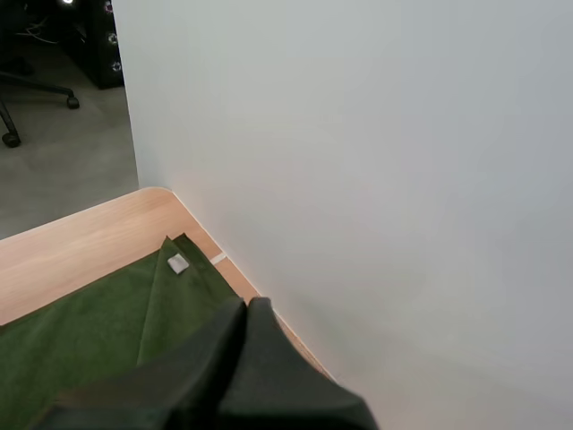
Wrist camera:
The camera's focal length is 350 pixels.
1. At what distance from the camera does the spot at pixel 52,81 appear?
Approx. 1910 millimetres
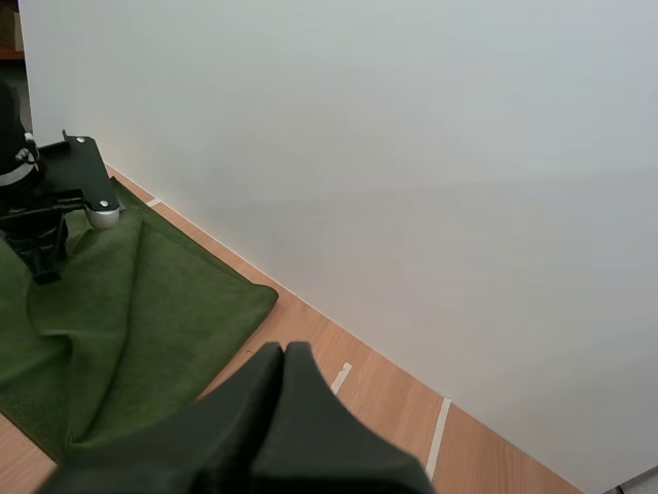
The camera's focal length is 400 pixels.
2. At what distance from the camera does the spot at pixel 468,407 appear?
Approx. 631 millimetres
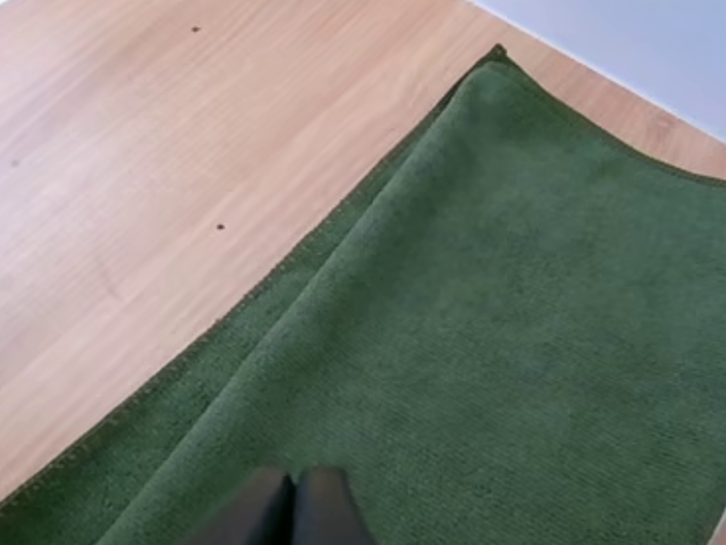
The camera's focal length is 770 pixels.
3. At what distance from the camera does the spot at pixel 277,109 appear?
Approx. 390 millimetres
